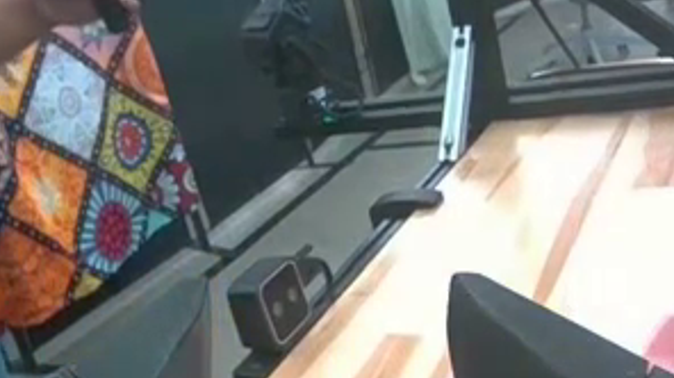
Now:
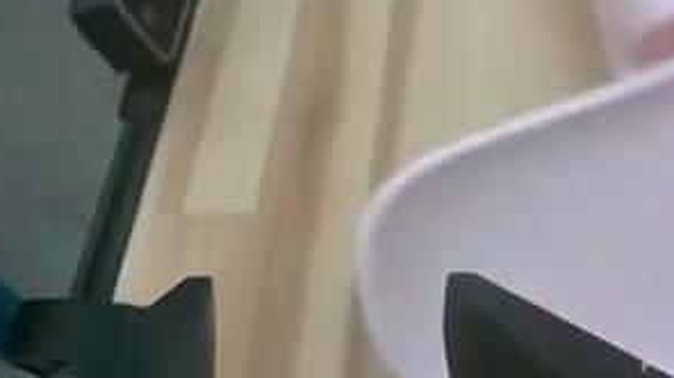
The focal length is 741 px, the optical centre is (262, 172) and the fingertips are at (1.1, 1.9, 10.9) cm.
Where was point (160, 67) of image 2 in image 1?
[274, 350]
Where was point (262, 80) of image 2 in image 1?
[338, 376]
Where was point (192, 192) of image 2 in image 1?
out of view
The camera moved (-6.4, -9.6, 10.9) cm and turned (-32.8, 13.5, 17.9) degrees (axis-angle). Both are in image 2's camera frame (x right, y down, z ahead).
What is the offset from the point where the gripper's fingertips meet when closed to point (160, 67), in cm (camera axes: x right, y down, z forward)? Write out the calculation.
Same point in image 1: (274, 350)
Lens distortion: small
Corrected for the turn = (274, 350) rotated by (32.8, -13.5, -17.9) degrees = (80, -67)
Disparity in y = -67 - 67 = -134 px
Pixels from centre = -67 - 172 = -239 px
Depth = (focal length · move down - pixels from centre · move ahead) / disparity = (741 · (-9.6) - (-239) · 10.9) / (-134) = (-7113.6 - (-2605.1)) / (-134) = -4508.5 / (-134) = 33.6 cm
Right of the camera = (x - centre x) · depth / focal length = (160 - 262) · 33.6 / 741 = -4.6 cm
Down from the camera = (y - centre y) · depth / focal length = (67 - 172) · 33.6 / 741 = -4.8 cm
From the fingertips = (right, down, depth) - fingertips = (-4.6, -4.8, 33.6) - (1.1, 1.9, 10.9) = (-5.7, -6.7, 22.7) cm
Between the fingers? no
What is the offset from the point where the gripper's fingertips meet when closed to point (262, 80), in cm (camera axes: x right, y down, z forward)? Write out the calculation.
Same point in image 1: (338, 376)
Lens distortion: small
Corrected for the turn = (338, 376) rotated by (32.8, -13.5, -17.9) degrees = (152, -61)
Disparity in y = -61 - 80 = -141 px
Pixels from centre = -61 - 172 = -233 px
Depth = (focal length · move down - pixels from centre · move ahead) / disparity = (741 · (-9.6) - (-233) · 10.9) / (-141) = (-7113.6 - (-2539.7)) / (-141) = -4573.9 / (-141) = 32.4 cm
Right of the camera = (x - centre x) · depth / focal length = (262 - 262) · 32.4 / 741 = 0.0 cm
Down from the camera = (y - centre y) · depth / focal length = (80 - 172) · 32.4 / 741 = -4.0 cm
From the fingertips = (right, down, depth) - fingertips = (0.0, -4.0, 32.4) - (1.1, 1.9, 10.9) = (-1.1, -5.9, 21.5) cm
Between the fingers? no
